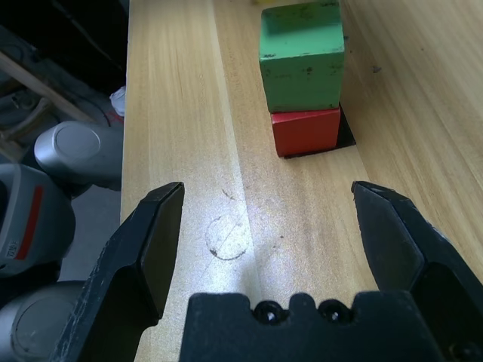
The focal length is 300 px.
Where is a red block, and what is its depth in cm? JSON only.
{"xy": [306, 130], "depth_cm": 18.1}
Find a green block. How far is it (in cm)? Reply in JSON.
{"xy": [302, 56], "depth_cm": 13.8}
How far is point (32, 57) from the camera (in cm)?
175.4
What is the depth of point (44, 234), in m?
0.349
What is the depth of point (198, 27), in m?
0.294
